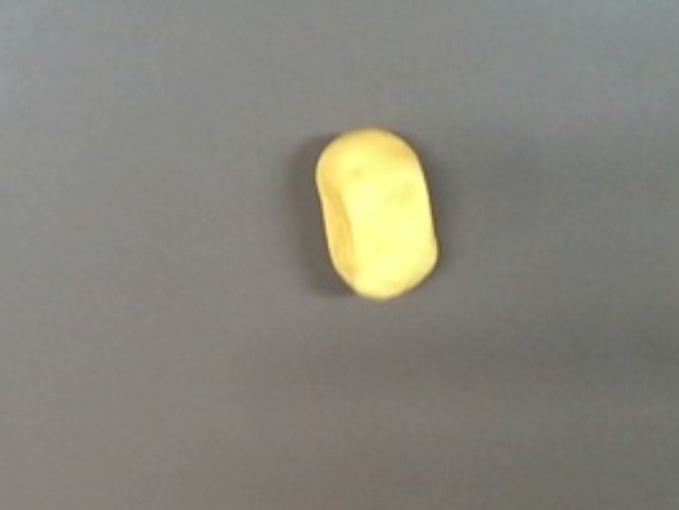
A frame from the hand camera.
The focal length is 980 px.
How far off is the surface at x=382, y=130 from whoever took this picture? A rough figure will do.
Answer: ~23 in.
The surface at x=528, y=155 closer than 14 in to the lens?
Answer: No.
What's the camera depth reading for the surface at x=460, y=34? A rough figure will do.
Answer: ~23 in.
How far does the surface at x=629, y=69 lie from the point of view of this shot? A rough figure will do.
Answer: ~23 in.
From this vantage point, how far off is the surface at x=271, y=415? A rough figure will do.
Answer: ~24 in.
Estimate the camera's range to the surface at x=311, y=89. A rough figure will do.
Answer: ~23 in.
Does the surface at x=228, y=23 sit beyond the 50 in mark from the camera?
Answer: No.
